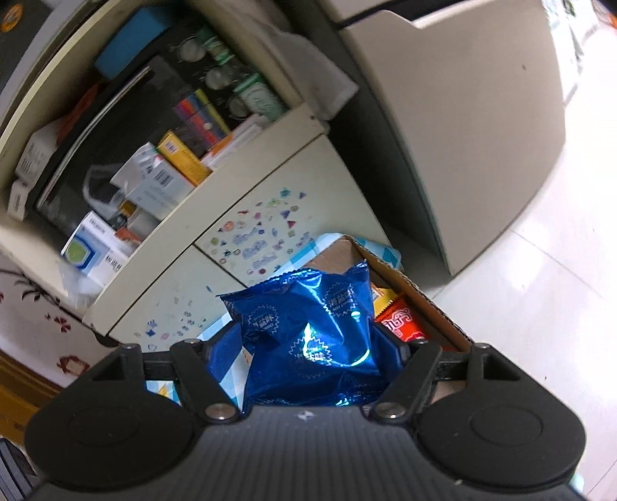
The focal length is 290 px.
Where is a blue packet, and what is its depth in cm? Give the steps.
Location: (305, 322)
Edge pixels: (248, 350), (371, 330)
Apparent size = sqrt((371 - 248)^2 + (350 - 330)^2) = 125 px
Physical size: about 5.6 cm
Distance = focal length * physical size / apparent size = 290 * 5.6 / 125 = 13.0 cm
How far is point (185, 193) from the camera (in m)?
0.39
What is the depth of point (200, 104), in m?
0.38
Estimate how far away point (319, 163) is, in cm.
43.2
